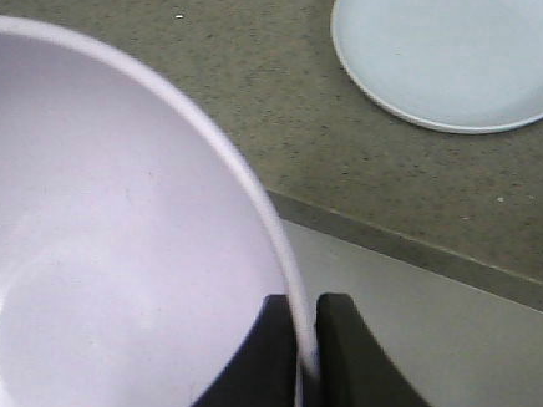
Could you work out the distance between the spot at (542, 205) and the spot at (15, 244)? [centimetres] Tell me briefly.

My estimate is 38.9 cm.

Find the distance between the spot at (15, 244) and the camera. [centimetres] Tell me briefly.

Roughly 17.3 cm.

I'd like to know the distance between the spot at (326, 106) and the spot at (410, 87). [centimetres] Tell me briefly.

About 7.2 cm, straight-line.

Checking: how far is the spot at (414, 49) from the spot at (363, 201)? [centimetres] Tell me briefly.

Around 15.2 cm, point to point.

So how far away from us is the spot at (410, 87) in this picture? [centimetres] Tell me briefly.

That's 50.6 cm.

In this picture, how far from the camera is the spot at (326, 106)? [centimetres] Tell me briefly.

Somewhere near 52.8 cm.

